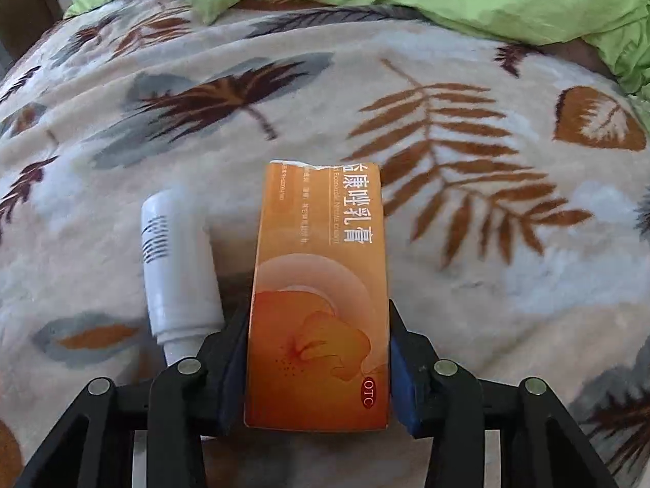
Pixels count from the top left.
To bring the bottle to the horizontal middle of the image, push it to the right.
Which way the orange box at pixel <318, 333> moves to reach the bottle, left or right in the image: left.
